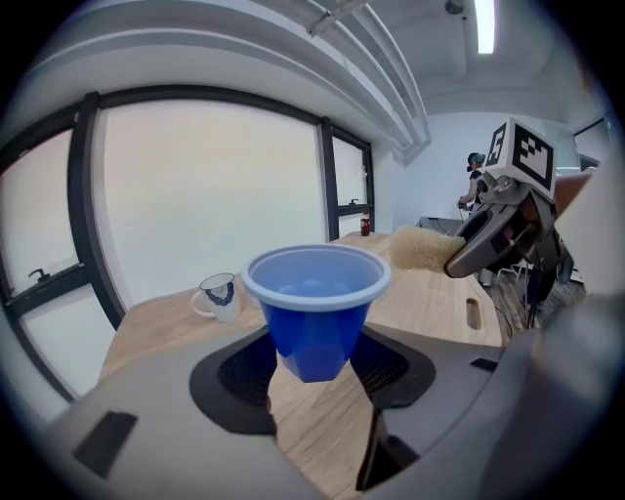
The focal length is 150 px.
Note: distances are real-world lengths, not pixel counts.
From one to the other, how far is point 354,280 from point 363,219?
952 mm

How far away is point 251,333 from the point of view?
7.1 centimetres

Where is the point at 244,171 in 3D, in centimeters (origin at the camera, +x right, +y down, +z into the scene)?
(-42.0, -50.7, 81.0)

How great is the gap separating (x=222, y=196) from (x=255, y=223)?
0.263m

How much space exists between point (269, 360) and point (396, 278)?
16.89 inches

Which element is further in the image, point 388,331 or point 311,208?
point 311,208

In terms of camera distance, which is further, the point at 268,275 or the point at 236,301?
the point at 236,301

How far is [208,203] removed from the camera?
0.701 m

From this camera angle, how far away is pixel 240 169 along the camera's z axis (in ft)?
2.590

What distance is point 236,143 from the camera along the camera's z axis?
733 millimetres

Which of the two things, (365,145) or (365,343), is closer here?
(365,343)

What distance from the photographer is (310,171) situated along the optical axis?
1177 mm

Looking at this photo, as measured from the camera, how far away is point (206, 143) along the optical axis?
0.614 m

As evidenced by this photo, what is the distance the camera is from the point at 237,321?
0.286m

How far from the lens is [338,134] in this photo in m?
1.238

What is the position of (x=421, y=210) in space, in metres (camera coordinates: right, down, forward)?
(1.992, -0.759, 2.267)

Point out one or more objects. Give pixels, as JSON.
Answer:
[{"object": "blue cup", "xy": [314, 304]}]

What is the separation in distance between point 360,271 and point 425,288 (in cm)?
38.0
